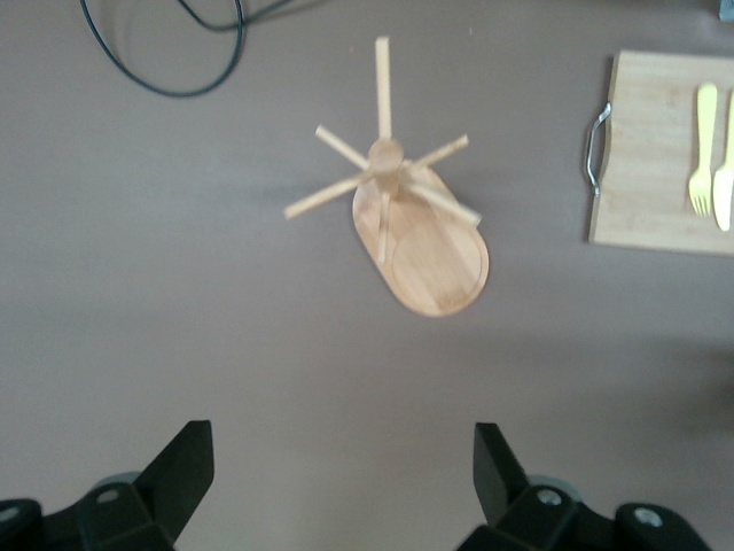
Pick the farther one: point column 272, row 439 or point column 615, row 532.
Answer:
point column 272, row 439
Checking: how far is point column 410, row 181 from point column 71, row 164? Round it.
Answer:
51 cm
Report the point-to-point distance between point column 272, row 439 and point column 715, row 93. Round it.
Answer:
74 cm
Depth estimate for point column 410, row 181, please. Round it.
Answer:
39 cm
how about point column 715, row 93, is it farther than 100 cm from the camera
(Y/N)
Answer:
N
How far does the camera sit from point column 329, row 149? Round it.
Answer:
60 cm
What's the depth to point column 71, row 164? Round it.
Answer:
61 cm
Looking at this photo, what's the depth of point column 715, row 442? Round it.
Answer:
61 cm
